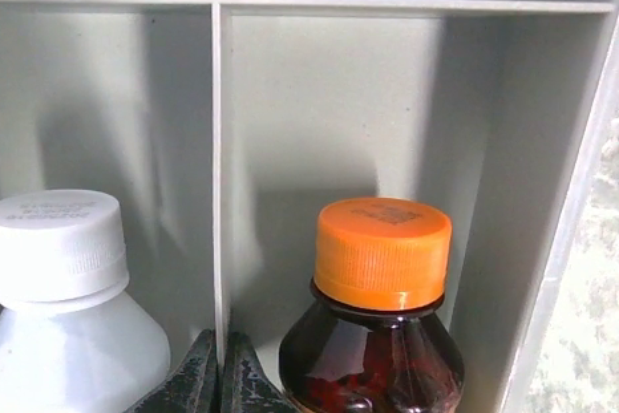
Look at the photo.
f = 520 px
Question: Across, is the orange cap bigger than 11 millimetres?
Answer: Yes

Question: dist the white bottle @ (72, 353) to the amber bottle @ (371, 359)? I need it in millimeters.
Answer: Approximately 61 millimetres

